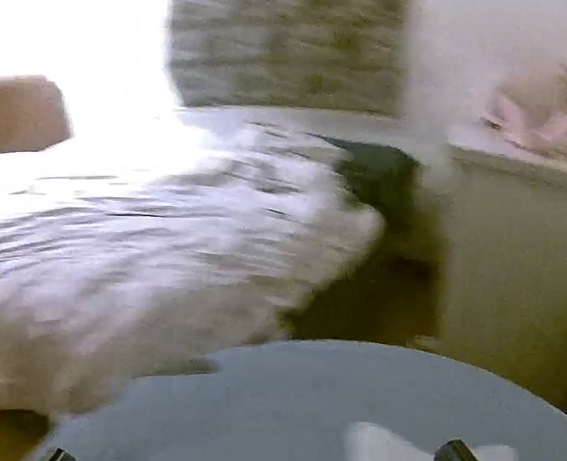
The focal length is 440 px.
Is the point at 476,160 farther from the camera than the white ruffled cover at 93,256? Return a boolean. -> False
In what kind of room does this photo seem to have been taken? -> It seems to have been taken in a bedroom.
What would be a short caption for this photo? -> Blurry view of a room
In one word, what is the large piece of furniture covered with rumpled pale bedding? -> Bed
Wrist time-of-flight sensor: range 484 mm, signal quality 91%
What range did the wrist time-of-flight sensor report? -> The sensor reported a range of 484 mm.
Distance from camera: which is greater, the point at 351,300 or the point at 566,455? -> The point at 351,300.
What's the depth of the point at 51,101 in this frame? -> 245.8 centimeters.
